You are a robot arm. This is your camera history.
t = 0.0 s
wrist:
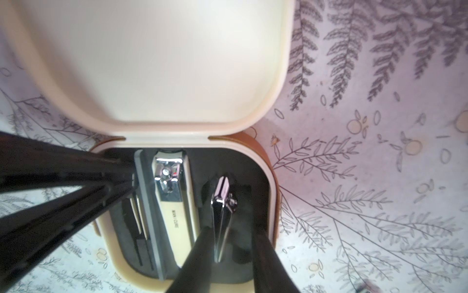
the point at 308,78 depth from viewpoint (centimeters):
8.3
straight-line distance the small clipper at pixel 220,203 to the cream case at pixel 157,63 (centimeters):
6.8
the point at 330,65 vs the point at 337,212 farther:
point at 337,212
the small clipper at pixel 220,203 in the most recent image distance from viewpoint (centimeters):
8.6
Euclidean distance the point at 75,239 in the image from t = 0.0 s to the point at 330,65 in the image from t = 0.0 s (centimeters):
21.7
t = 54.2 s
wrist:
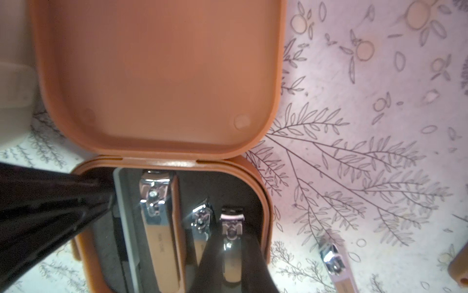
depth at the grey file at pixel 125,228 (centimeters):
9.2
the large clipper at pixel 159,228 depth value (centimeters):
8.7
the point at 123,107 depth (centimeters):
8.3
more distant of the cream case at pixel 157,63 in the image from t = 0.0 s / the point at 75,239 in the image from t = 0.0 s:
point at 75,239 in the image from t = 0.0 s
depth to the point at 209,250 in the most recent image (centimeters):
7.5
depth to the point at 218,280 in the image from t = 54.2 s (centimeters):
6.3
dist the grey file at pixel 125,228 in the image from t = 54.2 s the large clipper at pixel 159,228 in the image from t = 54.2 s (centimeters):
2.2
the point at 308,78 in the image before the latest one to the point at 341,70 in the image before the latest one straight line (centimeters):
1.5
